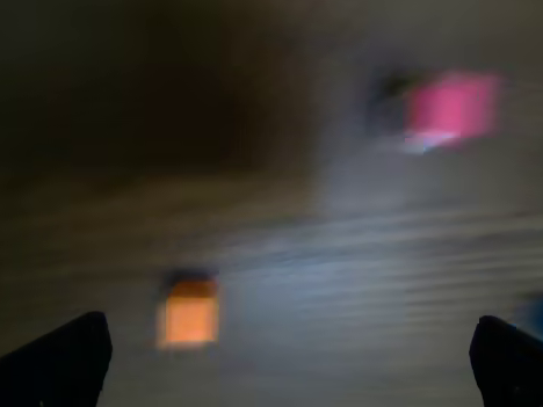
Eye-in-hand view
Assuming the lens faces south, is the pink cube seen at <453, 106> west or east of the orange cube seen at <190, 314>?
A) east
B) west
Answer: B
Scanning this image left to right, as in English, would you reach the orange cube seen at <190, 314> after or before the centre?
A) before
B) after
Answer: A
